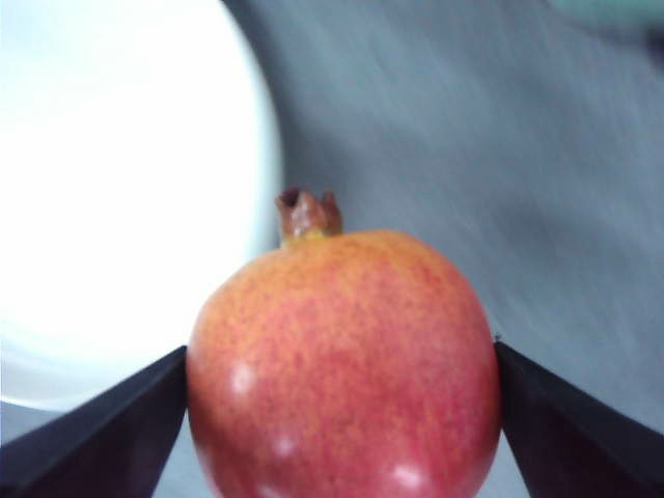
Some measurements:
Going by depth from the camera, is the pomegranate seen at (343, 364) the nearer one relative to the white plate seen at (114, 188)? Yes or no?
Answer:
Yes.
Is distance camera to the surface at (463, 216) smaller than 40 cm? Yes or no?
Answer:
Yes.
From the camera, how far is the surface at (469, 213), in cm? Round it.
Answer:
20 cm.
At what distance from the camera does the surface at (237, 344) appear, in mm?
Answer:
99 mm.
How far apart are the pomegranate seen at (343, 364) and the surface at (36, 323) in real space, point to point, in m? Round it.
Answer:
0.18 m.
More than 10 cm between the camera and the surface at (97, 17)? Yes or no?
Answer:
Yes.
